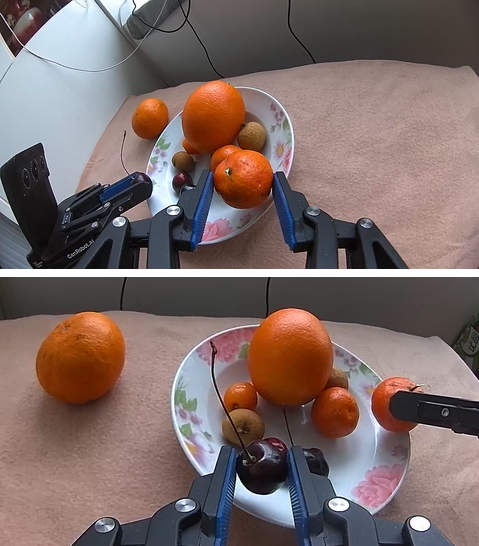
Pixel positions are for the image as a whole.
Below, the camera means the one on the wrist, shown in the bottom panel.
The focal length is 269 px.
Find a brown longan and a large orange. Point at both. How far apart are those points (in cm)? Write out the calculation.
Brown longan: pixel (243, 424), depth ≈ 16.6 cm
Large orange: pixel (289, 357), depth ≈ 17.4 cm
Gap in the image plane ≈ 5.2 cm
Depth gap = 17.4 - 16.6 = 0.8 cm
Total distance = √(gap in the image plane² + depth gap²) = √(5.2² + 0.8²) = 5.3 cm
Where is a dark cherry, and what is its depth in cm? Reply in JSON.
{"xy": [262, 465], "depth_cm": 11.4}
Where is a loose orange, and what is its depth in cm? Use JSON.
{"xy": [79, 357], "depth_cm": 14.4}
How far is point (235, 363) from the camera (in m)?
0.21
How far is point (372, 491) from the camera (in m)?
0.15
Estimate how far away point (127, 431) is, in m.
0.17
